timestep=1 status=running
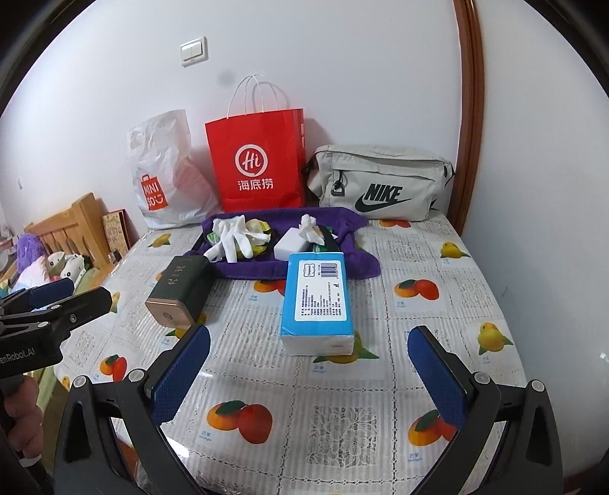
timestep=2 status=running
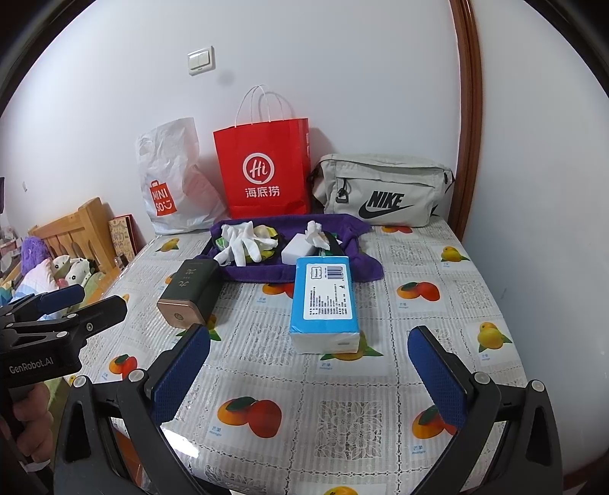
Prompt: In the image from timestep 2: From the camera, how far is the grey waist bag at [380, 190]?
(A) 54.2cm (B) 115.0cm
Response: A

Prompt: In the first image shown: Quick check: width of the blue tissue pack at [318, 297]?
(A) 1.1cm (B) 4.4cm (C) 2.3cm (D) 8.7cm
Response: D

